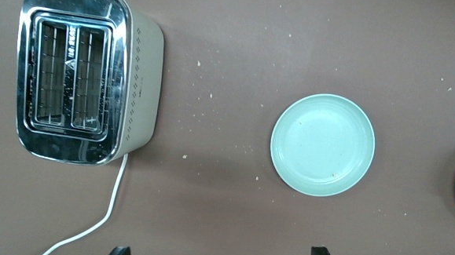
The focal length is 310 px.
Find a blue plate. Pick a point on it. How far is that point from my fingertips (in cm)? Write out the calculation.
Where the fingertips would meet: at (222, 253), depth ≈ 16.4 cm
Blue plate: at (323, 138), depth ≈ 59.5 cm
Ahead = object depth − fingertip depth = 59.5 − 16.4 = 43.1 cm
Right of the fingertips ≈ 17.0 cm
Down from the fingertips ≈ -6.2 cm
Distance = √(ahead² + right² + down²) = √(43.1² + 17.0² + (-6.2)²) = 46.7 cm
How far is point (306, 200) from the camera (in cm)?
61.9
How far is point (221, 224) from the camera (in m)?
0.632
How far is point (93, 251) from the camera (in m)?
0.649
